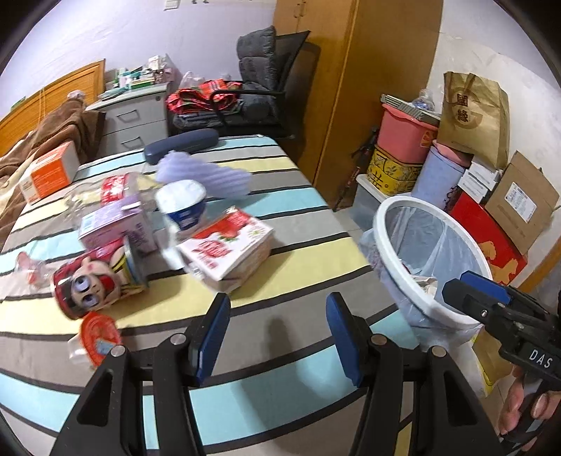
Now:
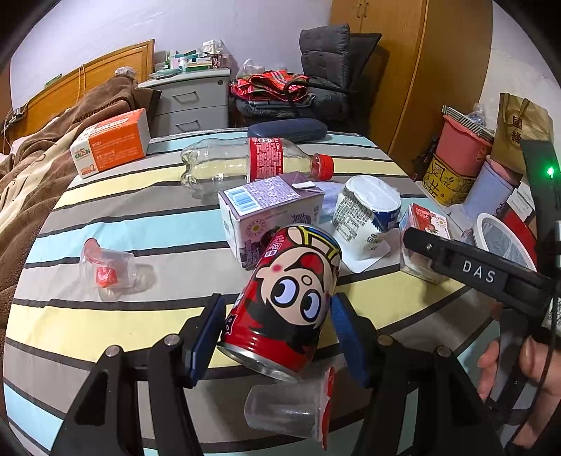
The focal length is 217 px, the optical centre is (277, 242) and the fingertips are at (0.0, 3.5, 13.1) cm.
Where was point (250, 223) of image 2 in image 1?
[87, 240]
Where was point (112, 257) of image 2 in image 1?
[36, 265]
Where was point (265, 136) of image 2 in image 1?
[154, 155]
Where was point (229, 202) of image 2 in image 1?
[81, 225]
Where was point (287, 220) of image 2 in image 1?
[117, 235]
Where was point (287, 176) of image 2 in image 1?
[127, 199]
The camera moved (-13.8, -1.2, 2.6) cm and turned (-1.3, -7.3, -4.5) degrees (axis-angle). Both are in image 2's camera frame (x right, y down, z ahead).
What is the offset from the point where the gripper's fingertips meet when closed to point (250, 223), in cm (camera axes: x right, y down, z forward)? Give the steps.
In image 1: (87, 240)
Lens distortion: too large to triangulate
Estimated depth ≈ 13.6 cm
Right of the camera = (x - centre x) * depth / focal length = (250 - 277) * 13.6 / 217 = -1.7 cm
Down from the camera = (y - centre y) * depth / focal length = (223 - 242) * 13.6 / 217 = -1.2 cm
From the fingertips = (right, down, depth) - fingertips = (-1.7, -1.2, 13.6) - (0.0, 3.5, 13.1) = (-1.7, -4.7, 0.5) cm
Between the fingers? no
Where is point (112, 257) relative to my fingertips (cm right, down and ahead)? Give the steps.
In image 1: (36, 265)
Lens distortion: too large to triangulate
Estimated depth ≈ 13.4 cm
Right of the camera ≈ -12.9 cm
Down from the camera ≈ 1.2 cm
From the fingertips = (right, down, depth) - fingertips = (-12.9, 1.2, 13.4) - (0.0, 3.5, 13.1) = (-12.9, -2.3, 0.3) cm
Between the fingers? no
